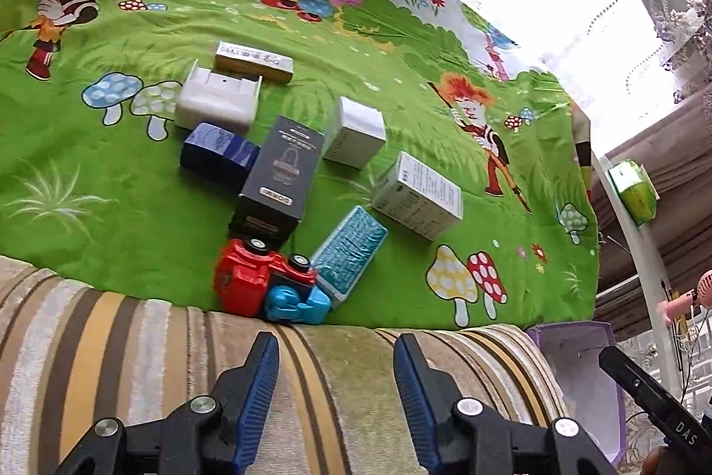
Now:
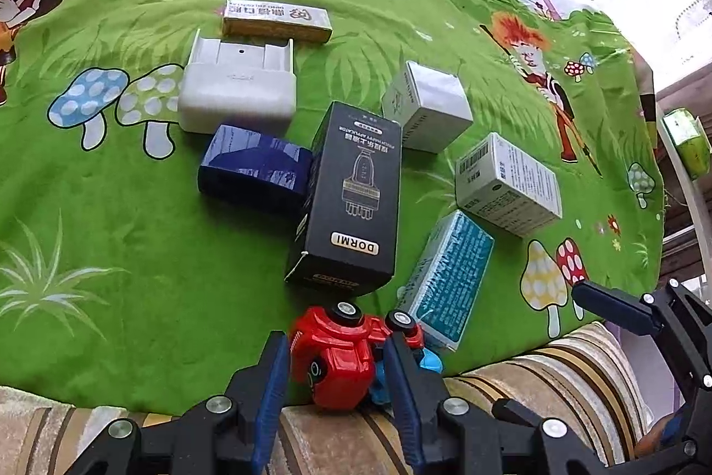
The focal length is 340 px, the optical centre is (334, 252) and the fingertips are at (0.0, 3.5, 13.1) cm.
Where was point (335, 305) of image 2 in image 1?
[250, 240]
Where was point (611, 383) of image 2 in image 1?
[525, 371]
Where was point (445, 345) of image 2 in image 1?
[334, 294]
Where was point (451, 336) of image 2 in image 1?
[339, 288]
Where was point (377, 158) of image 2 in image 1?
[302, 152]
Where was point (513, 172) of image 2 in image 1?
[416, 179]
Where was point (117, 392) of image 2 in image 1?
[92, 279]
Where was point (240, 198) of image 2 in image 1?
[207, 172]
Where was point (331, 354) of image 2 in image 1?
[237, 269]
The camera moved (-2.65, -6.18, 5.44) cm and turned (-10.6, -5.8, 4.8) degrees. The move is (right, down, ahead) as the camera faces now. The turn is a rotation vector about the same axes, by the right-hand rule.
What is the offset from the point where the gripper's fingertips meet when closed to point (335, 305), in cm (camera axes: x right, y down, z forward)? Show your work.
Match in image 1: (250, 240)
Lens distortion: small
Without the rotation = (250, 240) rotated by (10.6, 5.8, -4.8) degrees = (281, 183)
Disparity in y = 183 − 305 = -122 px
Pixels from centre = 183 − 252 = -69 px
Depth = (focal length × move down − pixels from centre × move ahead) / disparity = (340 × (-6.18) − (-69) × 5.44) / (-122) = (-2101.2 − (-375.36)) / (-122) = -1725.84 / (-122) = 14.1 cm
Right of the camera = (x − centre x) × depth / focal length = (335 − 334) × 14.1 / 340 = 0.0 cm
Down from the camera = (y − centre y) × depth / focal length = (305 − 252) × 14.1 / 340 = 2.2 cm
Offset = (right, down, depth) − fingertips = (0.0, 2.2, 14.1) − (0.0, 3.5, 13.1) = (0.0, -1.3, 1.0) cm
Is that point where the fingertips would close? maybe
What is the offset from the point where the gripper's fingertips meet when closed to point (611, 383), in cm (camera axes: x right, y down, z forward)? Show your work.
Match in image 1: (525, 371)
Lens distortion: too large to triangulate
Depth by eye ≈ 15.3 cm
Right of the camera ≈ 18.1 cm
Down from the camera ≈ 8.5 cm
Offset = (right, down, depth) − fingertips = (18.1, 8.5, 15.3) − (0.0, 3.5, 13.1) = (18.1, 5.0, 2.2) cm
Is that point where the fingertips would close? no
